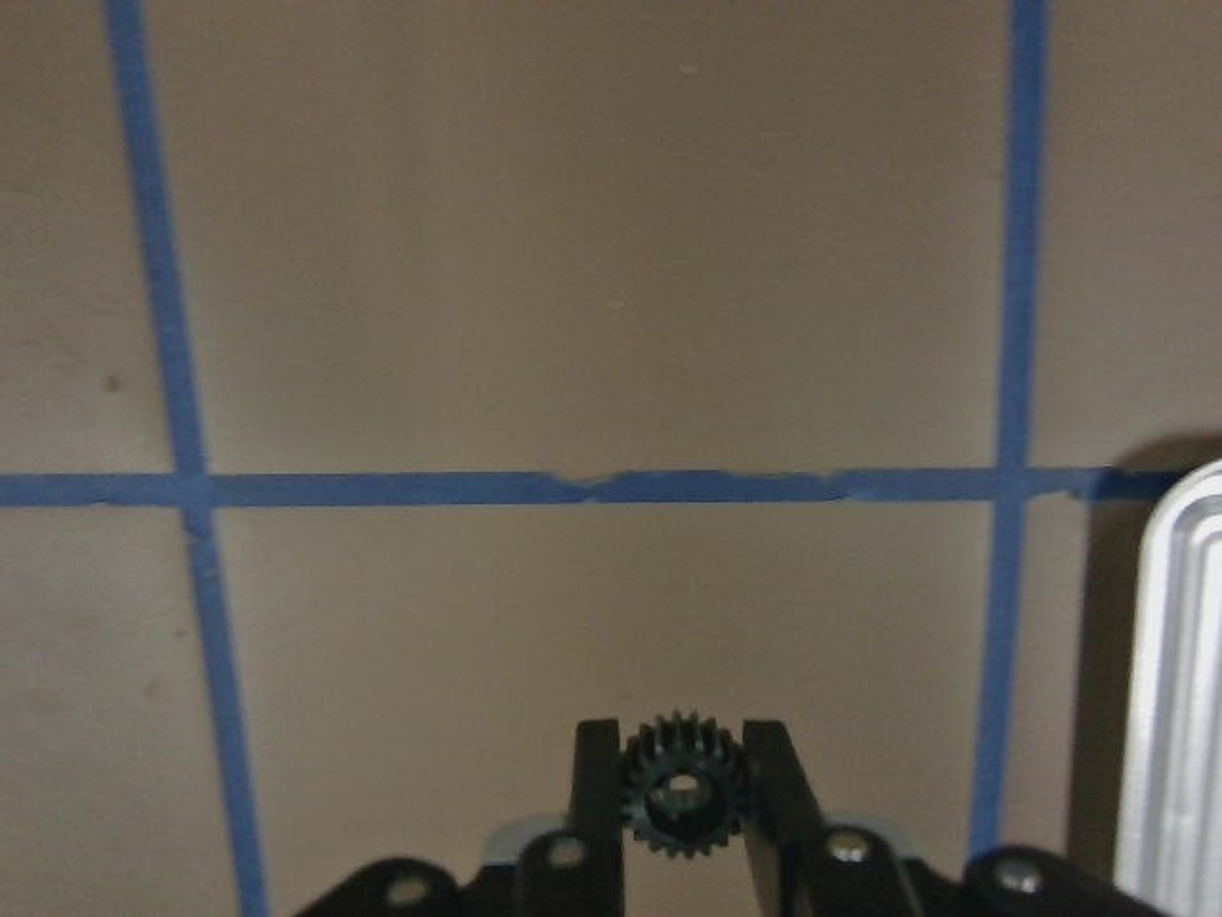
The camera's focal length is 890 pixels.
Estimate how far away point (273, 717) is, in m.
0.285
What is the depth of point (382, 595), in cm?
27.5
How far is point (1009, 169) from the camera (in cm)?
24.4
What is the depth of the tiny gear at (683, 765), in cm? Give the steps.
Actual size ~ 2.2 cm
Edge pixels: (683, 717), (683, 854)
Size in the image = 854 - 717 = 137 px
Distance from the camera = focal length * actual size / size in the image = 890 * 2.2 / 137 = 14.3 cm
